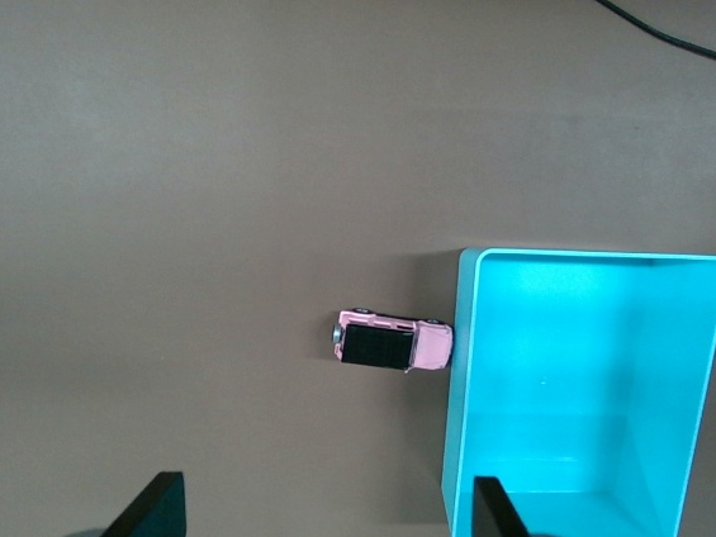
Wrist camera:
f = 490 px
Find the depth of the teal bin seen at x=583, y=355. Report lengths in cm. The camera is 57.1 centimetres from the teal bin seen at x=583, y=355.
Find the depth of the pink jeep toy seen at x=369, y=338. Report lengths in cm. The camera is 50.8 centimetres from the pink jeep toy seen at x=369, y=338.
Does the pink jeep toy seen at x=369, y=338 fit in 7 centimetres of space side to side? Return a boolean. true
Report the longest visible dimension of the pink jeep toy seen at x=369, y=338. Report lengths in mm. around 128 millimetres
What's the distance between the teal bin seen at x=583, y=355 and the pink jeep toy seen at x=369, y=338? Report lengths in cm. Around 26.0 centimetres, point to point.
